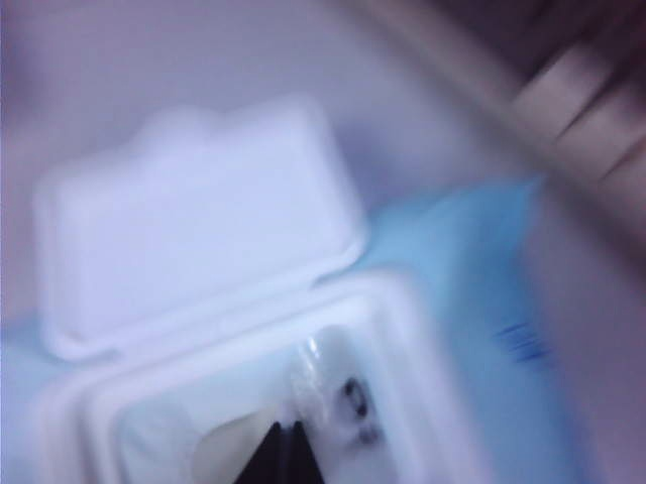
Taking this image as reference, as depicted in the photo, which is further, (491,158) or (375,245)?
(491,158)

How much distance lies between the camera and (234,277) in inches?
6.13

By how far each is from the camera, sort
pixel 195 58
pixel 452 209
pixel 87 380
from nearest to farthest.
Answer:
pixel 87 380 < pixel 452 209 < pixel 195 58

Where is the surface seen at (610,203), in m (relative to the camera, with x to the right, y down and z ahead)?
(0.114, -0.015, 0.188)

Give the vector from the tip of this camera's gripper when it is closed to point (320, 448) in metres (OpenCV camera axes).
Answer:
(0.006, 0.030, 0.054)

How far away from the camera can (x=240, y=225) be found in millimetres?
157

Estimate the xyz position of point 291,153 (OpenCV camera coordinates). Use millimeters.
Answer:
(-13, -31, 162)

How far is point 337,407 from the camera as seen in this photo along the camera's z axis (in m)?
0.153

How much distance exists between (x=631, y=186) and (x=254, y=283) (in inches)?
6.00

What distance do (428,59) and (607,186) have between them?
0.090 metres

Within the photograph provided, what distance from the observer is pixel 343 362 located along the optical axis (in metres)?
0.157

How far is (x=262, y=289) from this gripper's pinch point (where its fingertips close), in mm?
66

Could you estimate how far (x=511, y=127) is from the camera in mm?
193

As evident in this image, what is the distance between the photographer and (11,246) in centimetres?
19.5

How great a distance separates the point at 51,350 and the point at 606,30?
237 mm

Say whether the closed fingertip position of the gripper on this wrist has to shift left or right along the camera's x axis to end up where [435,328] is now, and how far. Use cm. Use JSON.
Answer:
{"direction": "right", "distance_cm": 4.7}

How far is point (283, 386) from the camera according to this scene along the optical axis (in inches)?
6.07

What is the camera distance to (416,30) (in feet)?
0.641

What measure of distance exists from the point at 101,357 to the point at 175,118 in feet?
0.361

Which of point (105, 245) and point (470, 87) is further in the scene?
point (470, 87)

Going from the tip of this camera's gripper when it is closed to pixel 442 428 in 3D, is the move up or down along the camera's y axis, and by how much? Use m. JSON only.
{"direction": "down", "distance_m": 0.026}

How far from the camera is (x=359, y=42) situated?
220 mm

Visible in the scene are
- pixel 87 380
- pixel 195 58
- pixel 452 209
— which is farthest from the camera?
pixel 195 58

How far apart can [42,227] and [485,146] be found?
200 mm

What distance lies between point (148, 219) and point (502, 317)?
138 millimetres

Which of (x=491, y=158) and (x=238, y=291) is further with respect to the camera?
(x=491, y=158)

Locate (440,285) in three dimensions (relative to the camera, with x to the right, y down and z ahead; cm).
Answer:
(4.2, 1.7, 17.1)
